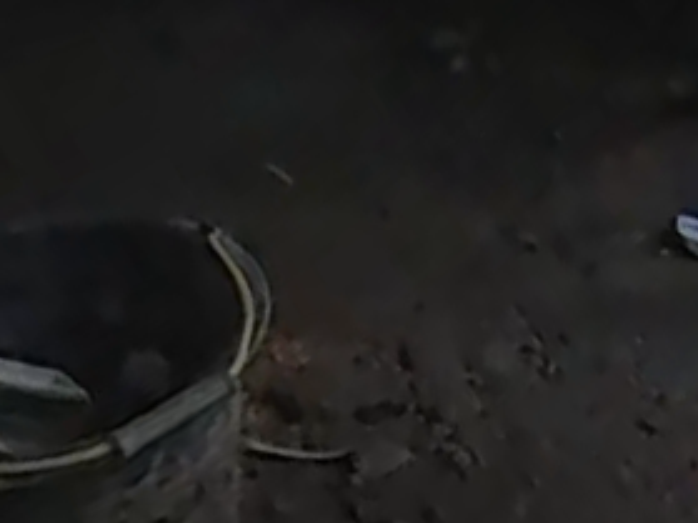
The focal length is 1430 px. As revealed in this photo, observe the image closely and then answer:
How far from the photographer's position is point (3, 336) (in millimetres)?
914

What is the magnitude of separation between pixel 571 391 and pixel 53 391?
404 millimetres

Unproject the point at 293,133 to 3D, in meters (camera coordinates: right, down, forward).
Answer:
(-0.058, -0.137, 1.554)

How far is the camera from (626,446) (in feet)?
3.311

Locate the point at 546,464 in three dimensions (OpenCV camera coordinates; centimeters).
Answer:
(14.0, 14.4, 100.4)

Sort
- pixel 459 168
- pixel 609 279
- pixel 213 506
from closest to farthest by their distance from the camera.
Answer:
pixel 213 506, pixel 609 279, pixel 459 168

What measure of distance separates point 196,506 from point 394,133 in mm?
833

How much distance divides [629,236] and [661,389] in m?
0.240

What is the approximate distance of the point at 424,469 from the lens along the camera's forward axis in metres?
1.012

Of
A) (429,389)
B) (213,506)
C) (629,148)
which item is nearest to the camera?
(213,506)

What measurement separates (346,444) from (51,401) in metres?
0.250

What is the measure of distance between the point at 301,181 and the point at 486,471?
23.68 inches

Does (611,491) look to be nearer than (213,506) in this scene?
No

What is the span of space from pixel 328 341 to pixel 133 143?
0.699 meters

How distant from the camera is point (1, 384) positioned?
0.851 m

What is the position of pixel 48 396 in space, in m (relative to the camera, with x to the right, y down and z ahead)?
(-0.180, 0.082, 0.879)

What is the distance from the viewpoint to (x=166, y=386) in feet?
2.536

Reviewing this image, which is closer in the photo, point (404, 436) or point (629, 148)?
point (404, 436)

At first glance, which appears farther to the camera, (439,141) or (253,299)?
(439,141)

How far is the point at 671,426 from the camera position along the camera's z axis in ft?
3.352

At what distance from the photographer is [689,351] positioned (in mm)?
1111

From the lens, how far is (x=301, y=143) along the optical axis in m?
1.553

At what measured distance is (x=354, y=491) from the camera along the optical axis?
0.995m
